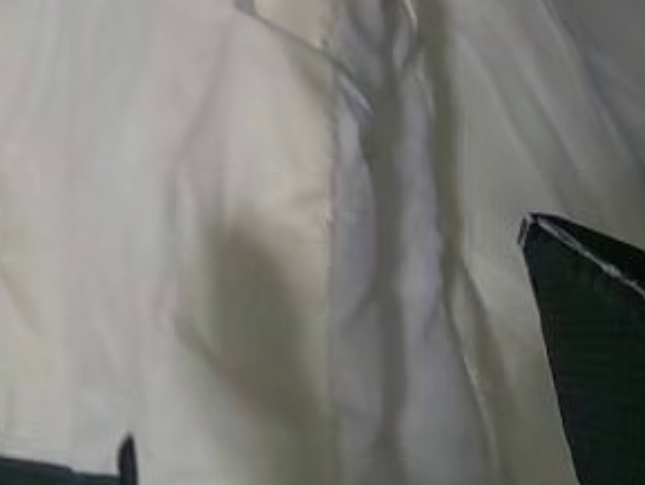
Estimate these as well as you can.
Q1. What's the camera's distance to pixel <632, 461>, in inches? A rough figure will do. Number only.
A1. 4

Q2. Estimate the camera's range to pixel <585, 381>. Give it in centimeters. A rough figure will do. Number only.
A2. 11

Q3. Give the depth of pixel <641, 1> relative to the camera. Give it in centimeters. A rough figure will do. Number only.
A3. 89

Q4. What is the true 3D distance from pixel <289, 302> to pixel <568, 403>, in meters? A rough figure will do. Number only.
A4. 0.08

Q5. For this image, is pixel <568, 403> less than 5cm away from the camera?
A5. no

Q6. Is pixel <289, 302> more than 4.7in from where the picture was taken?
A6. yes

